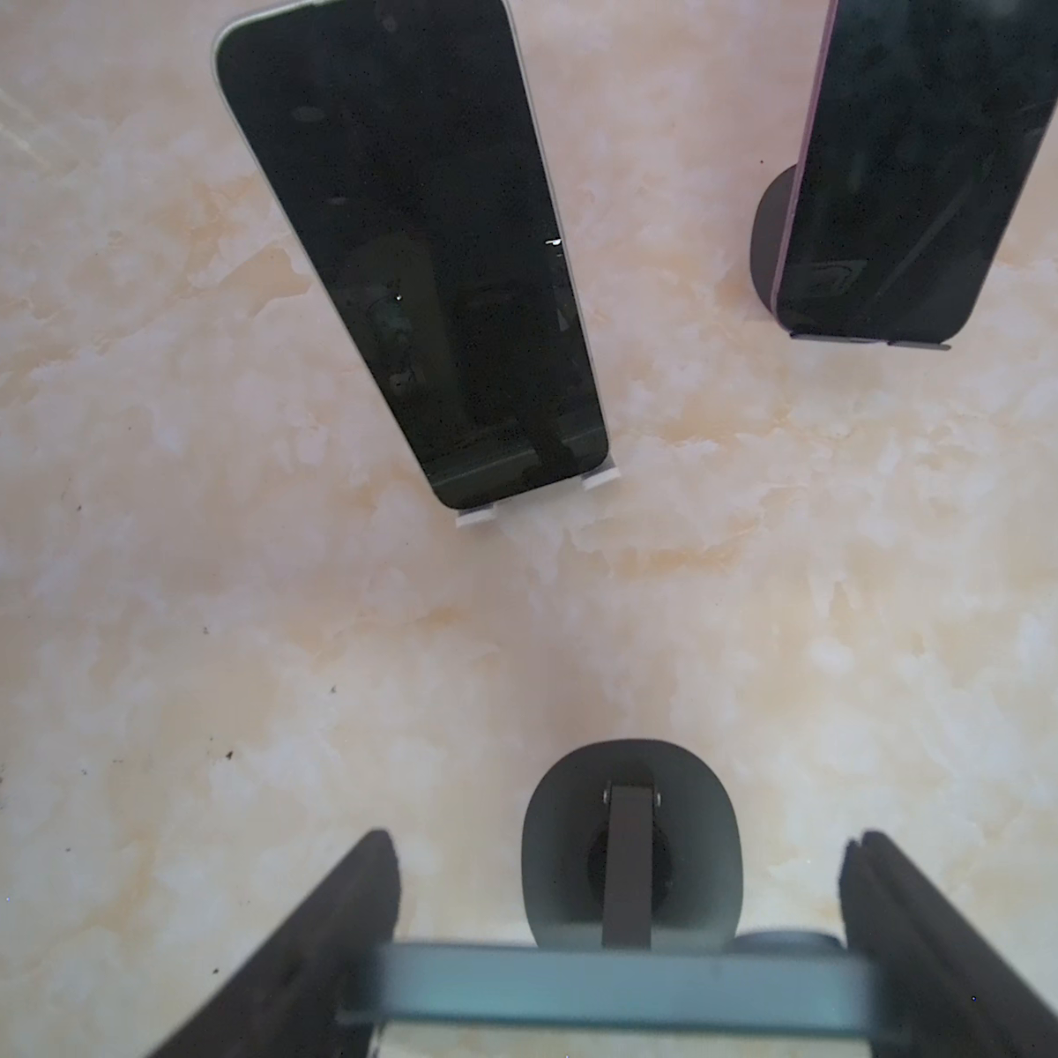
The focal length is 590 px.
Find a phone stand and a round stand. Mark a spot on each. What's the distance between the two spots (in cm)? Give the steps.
Phone stand: at (602, 475), depth: about 24.7 cm
Round stand: at (767, 200), depth: about 26.5 cm
Gap in the image plane: about 13.8 cm
Depth gap = 26.5 - 24.7 = 1.8 cm
Straight-line distance = sqrt(gap in the image plane^2 + depth gap^2) = sqrt(13.8^2 + 1.8^2) = 13.9 cm
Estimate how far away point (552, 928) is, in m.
0.220
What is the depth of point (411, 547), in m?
0.248
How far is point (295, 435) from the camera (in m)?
0.259
